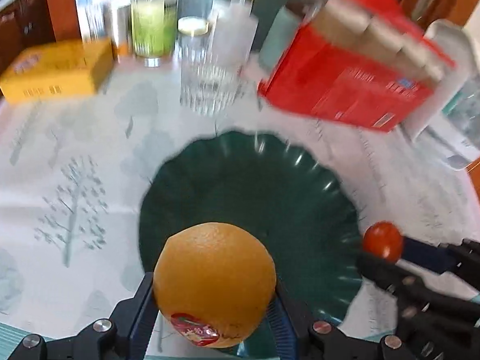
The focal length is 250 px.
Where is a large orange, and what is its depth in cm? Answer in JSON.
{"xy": [213, 273], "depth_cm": 8.5}
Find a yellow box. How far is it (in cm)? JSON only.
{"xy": [64, 67], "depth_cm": 27.0}
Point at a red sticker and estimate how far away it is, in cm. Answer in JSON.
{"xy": [195, 330], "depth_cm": 8.5}
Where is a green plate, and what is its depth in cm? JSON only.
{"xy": [263, 185], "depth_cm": 27.6}
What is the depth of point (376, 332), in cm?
23.0
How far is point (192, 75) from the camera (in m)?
0.29
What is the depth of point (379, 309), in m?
0.24
